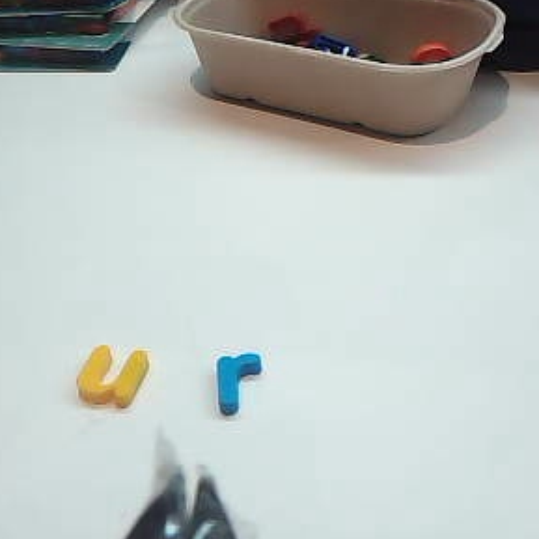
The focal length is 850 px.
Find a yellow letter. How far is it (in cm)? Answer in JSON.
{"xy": [110, 377], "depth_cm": 31.6}
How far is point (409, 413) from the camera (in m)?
0.295
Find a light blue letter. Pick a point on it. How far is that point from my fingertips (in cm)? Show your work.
Where the fingertips would meet: pixel (186, 493), depth ≈ 9.6 cm
Light blue letter: pixel (230, 379), depth ≈ 30.5 cm
Ahead = object depth - fingertip depth = 30.5 - 9.6 = 20.9 cm
Right of the fingertips ≈ -0.4 cm
Down from the fingertips ≈ 4.1 cm
Distance = sqrt(ahead^2 + right^2 + down^2) = sqrt(20.9^2 + (-0.4)^2 + 4.1^2) = 21.3 cm
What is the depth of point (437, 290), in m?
0.351
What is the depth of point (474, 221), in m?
0.391
